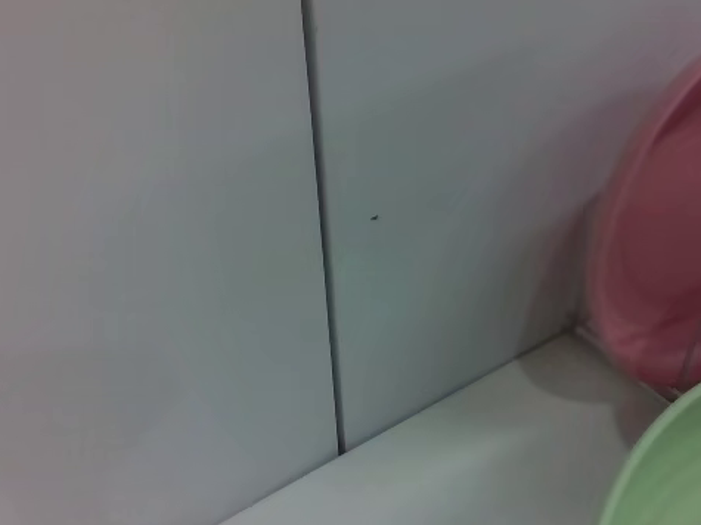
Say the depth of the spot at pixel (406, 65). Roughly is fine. approx. 38 cm
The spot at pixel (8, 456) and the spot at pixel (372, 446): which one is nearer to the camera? the spot at pixel (8, 456)
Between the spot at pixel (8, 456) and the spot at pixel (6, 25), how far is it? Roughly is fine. approx. 17 cm
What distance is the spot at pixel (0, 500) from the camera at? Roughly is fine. approx. 36 cm
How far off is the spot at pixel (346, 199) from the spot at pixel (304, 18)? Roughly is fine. approx. 9 cm
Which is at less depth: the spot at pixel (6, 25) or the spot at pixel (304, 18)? the spot at pixel (6, 25)
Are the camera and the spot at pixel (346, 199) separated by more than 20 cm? yes
